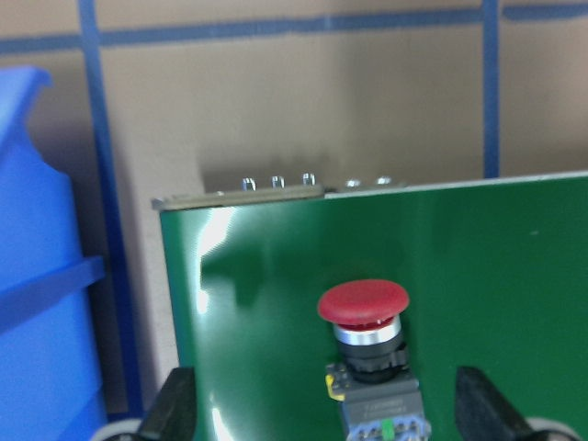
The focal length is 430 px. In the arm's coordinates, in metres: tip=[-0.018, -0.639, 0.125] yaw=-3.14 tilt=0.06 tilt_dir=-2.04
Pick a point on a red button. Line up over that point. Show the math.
Red button: pixel (368, 302)
Where the gripper would land: (319, 333)
Gap right in the image ≈ 0.022 m
Gap up in the image ≈ 0.017 m
Image right, in the arm's axes = (cos(yaw), sin(yaw)) = (cos(-3.14), sin(-3.14)) = (-1.000, -0.002)
Image up, in the arm's axes = (-sin(yaw), cos(yaw)) = (0.002, -1.000)
Move = gap right * image right + gap up * image up = 0.022 * (-1.000, -0.002) + 0.017 * (0.002, -1.000) = (-0.022, -0.017) m
Goal = tip + move = (-0.018, -0.639) + (-0.022, -0.017) = (-0.040, -0.656) m
Distance to move = sqrt((-0.022)^2 + (-0.017)^2) = 0.028 m
Already lined up (within 0.02 m)? 0.028 >= 0.02, so no
